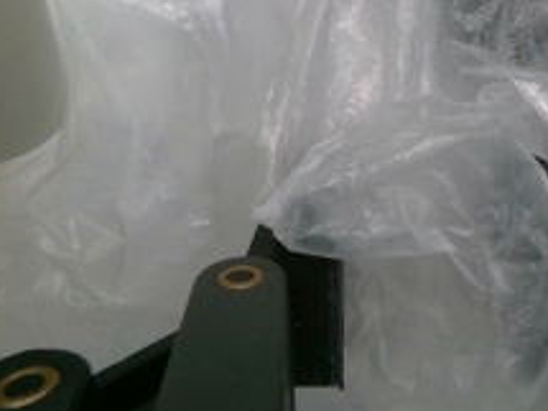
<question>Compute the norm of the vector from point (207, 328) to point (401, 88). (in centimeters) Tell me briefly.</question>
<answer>Estimated: 6.3 centimetres.</answer>
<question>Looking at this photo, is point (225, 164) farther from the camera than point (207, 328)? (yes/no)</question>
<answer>yes</answer>
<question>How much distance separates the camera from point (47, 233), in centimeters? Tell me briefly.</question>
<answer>Around 10.5 centimetres.</answer>
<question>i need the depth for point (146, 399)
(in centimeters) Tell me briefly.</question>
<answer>7.0 centimetres.</answer>
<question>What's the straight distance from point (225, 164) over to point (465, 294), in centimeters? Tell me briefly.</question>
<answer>approx 5.9 centimetres</answer>
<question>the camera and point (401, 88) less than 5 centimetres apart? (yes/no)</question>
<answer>no</answer>
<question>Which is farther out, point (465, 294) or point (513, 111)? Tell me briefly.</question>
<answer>Point (513, 111), it's more distant.</answer>
